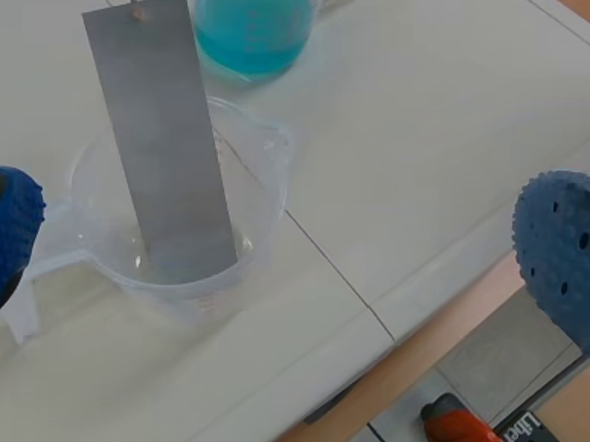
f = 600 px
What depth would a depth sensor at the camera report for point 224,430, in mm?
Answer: Roughly 291 millimeters from the viewpoint.
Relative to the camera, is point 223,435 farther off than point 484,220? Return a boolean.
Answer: false
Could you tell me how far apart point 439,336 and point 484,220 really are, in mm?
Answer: 160 millimeters or so.
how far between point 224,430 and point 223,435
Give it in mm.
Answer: 2 millimeters
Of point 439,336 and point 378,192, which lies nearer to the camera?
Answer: Point 378,192 is closer to the camera.
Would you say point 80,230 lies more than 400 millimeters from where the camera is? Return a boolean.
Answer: false
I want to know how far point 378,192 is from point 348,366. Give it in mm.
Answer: Roughly 105 millimeters in a straight line.
